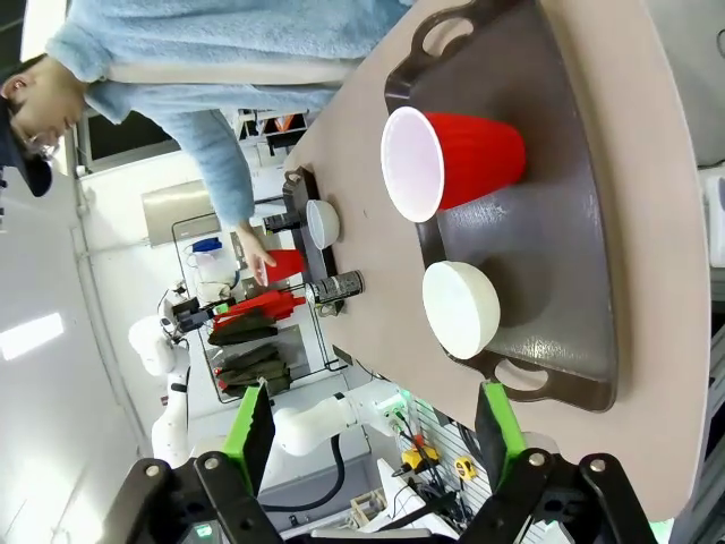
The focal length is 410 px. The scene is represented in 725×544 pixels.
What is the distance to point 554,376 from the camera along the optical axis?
15.07 inches

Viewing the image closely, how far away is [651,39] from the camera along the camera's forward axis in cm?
19.7

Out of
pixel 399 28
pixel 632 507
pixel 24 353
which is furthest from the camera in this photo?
pixel 24 353

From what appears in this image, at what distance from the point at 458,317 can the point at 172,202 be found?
4.322 meters

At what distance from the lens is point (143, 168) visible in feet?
13.066

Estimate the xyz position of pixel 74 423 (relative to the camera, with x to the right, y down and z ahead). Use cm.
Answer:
(-232.8, 114.9, 257.8)

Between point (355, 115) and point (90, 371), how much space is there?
3.740 m

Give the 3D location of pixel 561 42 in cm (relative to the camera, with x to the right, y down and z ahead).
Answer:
(16.4, -19.7, 27.1)

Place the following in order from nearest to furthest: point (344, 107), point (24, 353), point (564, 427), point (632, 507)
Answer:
point (632, 507), point (564, 427), point (344, 107), point (24, 353)

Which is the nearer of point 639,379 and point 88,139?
point 639,379

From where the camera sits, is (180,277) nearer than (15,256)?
No

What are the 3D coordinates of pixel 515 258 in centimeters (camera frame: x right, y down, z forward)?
(15.8, -2.2, 40.6)

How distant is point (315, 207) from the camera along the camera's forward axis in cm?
86.3

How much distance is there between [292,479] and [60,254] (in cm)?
376.8

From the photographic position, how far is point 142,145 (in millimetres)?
3987

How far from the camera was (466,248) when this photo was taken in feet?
1.587

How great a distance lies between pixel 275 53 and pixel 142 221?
4.083 meters

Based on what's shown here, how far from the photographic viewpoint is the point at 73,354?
9.667 ft

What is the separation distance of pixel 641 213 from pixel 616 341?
0.351ft

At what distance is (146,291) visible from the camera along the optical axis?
4.008 metres

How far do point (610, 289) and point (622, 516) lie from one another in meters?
0.262

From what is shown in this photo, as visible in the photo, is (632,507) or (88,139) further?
(88,139)

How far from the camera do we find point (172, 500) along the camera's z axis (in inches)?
3.40
